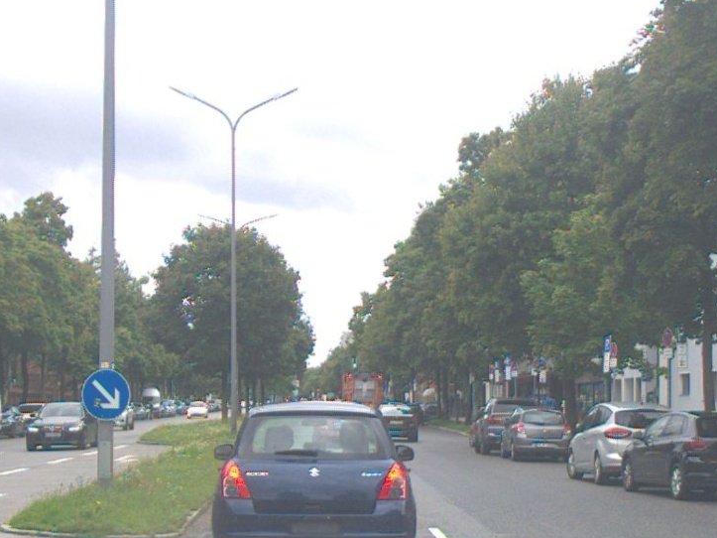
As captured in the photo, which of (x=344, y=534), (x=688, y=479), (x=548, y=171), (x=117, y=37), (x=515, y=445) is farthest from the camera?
(x=548, y=171)

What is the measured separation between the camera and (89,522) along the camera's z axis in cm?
1724

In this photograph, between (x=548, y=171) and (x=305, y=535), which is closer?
(x=305, y=535)

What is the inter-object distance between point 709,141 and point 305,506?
644 inches

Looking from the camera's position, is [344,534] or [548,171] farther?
[548,171]

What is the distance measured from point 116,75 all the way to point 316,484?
8.75 metres

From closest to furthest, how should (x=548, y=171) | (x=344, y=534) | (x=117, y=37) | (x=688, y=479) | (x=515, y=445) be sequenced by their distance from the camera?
(x=344, y=534) < (x=117, y=37) < (x=688, y=479) < (x=515, y=445) < (x=548, y=171)

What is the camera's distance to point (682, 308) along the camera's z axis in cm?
3431

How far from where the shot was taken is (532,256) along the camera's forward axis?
5234 centimetres

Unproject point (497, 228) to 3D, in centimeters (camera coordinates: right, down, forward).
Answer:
(448, -123, 5199)

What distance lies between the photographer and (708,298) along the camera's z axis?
3438 centimetres

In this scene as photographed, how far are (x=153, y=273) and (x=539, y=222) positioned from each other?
2636cm

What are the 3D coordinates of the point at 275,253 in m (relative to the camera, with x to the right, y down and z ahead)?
(-3.71, -0.65, 71.42)

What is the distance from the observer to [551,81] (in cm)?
5418

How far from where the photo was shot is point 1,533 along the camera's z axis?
17426 mm

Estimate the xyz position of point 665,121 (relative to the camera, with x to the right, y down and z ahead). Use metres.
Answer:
(5.24, -2.38, 27.48)

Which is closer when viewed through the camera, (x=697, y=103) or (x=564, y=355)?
(x=697, y=103)

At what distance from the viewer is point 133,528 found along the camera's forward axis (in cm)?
1744

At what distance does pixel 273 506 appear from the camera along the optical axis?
40.8 ft

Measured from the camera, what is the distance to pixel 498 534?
1873 centimetres

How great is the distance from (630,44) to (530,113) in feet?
73.9

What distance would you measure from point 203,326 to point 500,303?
1995cm

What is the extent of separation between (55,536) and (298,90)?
33711 millimetres
